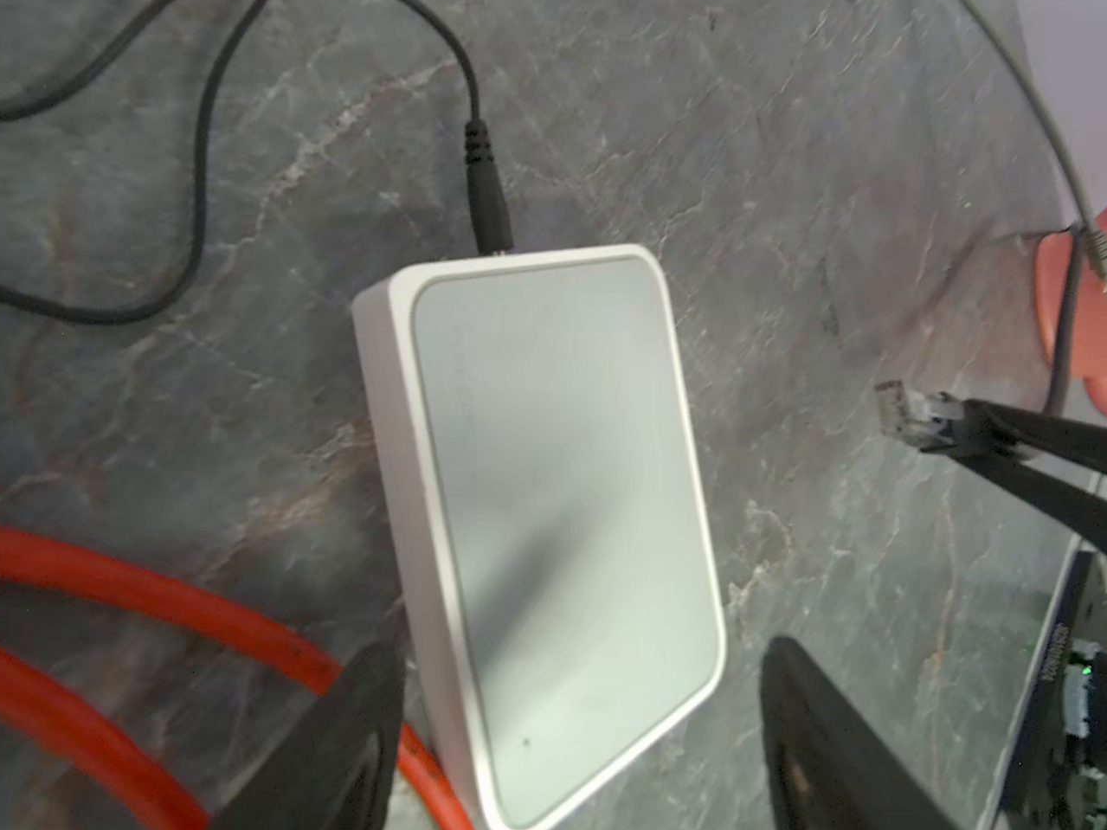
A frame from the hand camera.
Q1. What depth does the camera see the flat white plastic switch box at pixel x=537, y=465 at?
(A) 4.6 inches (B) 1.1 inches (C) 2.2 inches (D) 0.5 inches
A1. (A) 4.6 inches

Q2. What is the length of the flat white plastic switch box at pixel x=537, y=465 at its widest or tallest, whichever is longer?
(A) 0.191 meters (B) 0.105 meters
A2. (B) 0.105 meters

